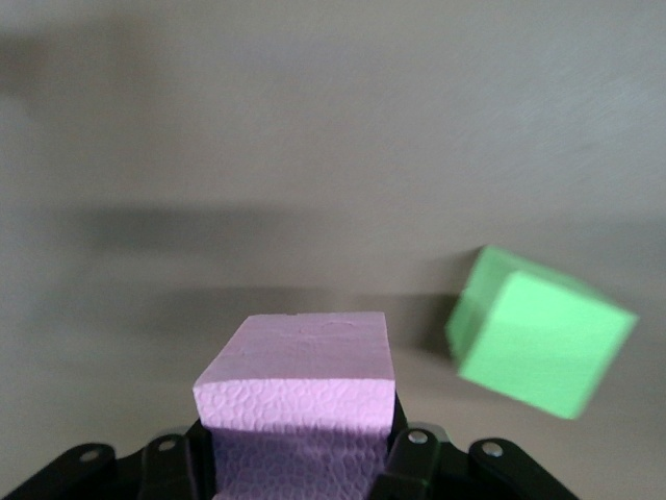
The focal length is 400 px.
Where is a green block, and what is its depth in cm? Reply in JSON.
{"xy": [535, 335], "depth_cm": 19.3}
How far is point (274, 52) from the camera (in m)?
0.235
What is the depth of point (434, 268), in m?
0.250
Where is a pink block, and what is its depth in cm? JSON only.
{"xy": [295, 398], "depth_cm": 11.4}
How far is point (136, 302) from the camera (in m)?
0.279
